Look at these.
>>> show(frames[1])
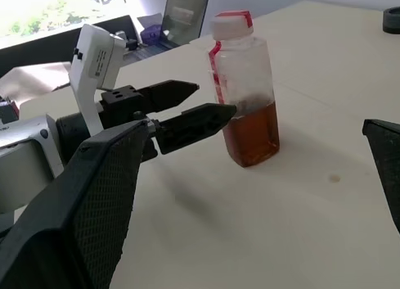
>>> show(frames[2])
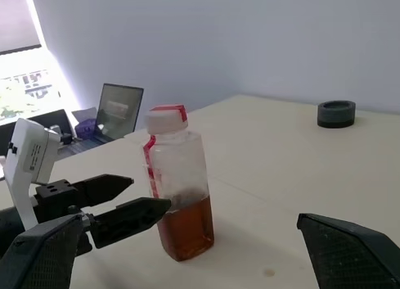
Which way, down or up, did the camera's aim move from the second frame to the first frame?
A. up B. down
B.
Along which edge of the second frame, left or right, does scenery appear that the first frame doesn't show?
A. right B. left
A.
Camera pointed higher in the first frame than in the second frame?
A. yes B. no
B.
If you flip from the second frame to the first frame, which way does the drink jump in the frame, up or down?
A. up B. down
A.
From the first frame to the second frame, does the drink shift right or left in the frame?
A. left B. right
A.
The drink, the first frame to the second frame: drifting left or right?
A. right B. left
B.
